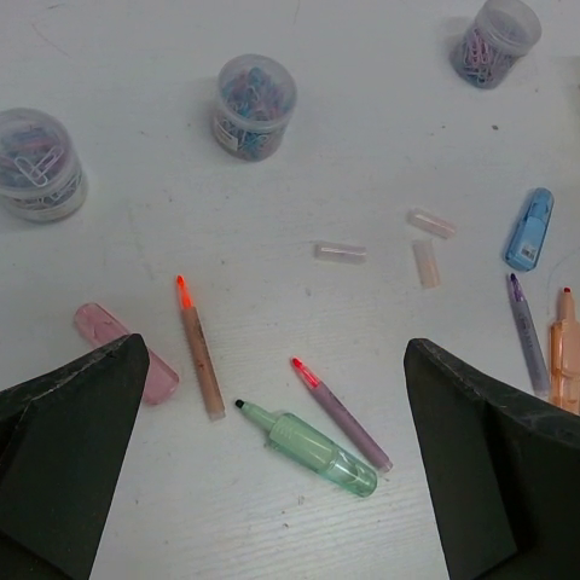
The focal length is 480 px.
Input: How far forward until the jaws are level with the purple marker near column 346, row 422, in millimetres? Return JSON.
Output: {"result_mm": 65}
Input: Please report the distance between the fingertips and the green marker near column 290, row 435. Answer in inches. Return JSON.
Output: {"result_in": 7.8}
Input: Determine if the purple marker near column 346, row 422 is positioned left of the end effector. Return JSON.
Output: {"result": false}
